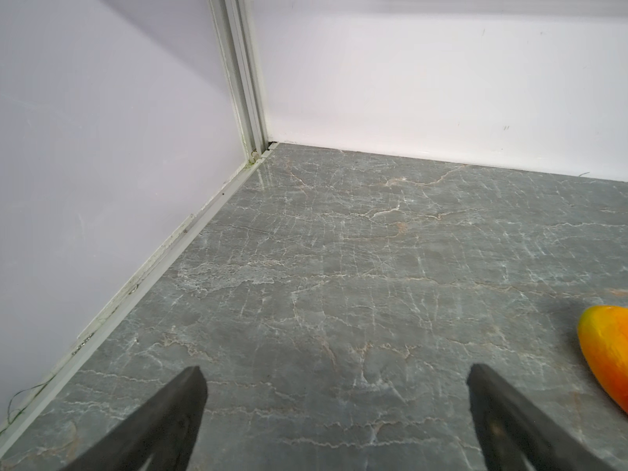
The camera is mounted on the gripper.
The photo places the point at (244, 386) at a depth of 19.4 cm.
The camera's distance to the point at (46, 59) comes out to 22.4 cm.
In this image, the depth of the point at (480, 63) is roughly 33.4 cm.
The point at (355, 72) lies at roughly 38.8 cm from the camera.
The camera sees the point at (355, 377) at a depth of 19.1 cm.
